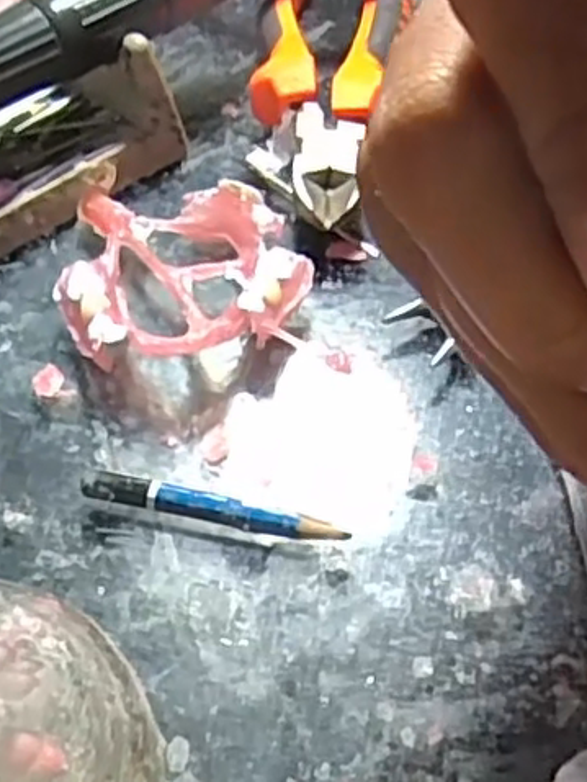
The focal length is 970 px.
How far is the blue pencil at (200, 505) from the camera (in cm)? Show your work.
Edge pixels: (82, 480), (350, 538)
Actual size across the view ≈ 6.8 cm
Size in the image = sqrt((350 - 82)^2 + (538 - 480)^2) = 274 px
Depth = focal length * actual size / size in the image = 970 * 6.8 / 274 = 24.1 cm
